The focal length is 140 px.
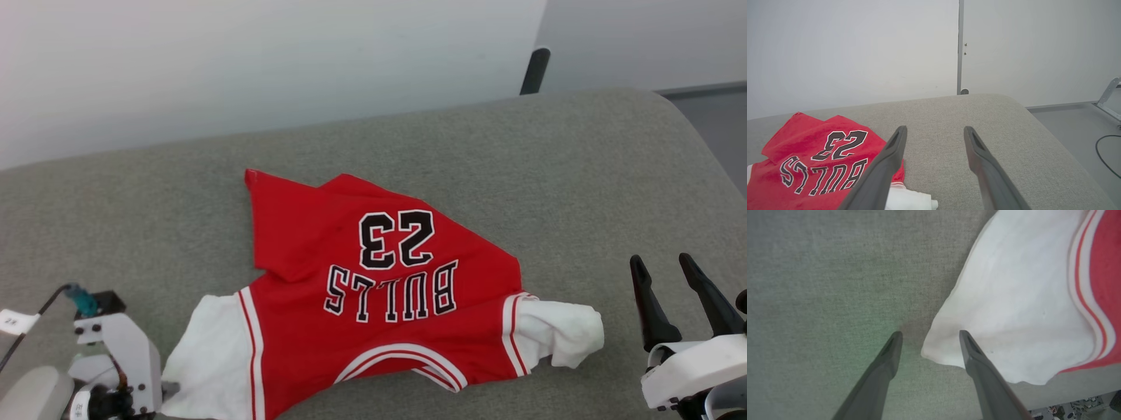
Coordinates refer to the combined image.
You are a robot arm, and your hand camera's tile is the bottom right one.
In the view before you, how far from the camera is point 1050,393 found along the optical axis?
6.16 inches

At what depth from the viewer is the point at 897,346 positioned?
89mm

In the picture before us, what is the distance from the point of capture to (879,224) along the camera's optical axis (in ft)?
0.273

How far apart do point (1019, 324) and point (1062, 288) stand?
1.64 inches

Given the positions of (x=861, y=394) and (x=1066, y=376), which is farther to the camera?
(x=1066, y=376)

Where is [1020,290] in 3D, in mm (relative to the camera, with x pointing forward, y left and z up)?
(104, -64, 23)

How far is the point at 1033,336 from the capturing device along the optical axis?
0.116m

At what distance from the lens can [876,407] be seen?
6.4 cm

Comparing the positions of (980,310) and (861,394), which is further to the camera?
(980,310)

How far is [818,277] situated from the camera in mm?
88

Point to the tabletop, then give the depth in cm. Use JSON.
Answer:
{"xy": [820, 335], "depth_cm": 10.0}

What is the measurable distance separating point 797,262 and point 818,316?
0.118ft

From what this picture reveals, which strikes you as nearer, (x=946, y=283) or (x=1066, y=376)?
(x=946, y=283)

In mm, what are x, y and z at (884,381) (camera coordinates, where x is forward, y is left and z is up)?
(74, 26, -31)

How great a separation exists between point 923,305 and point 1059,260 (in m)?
0.104

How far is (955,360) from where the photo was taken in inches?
4.55

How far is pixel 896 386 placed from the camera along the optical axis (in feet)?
0.409

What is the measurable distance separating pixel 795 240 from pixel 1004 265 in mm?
134
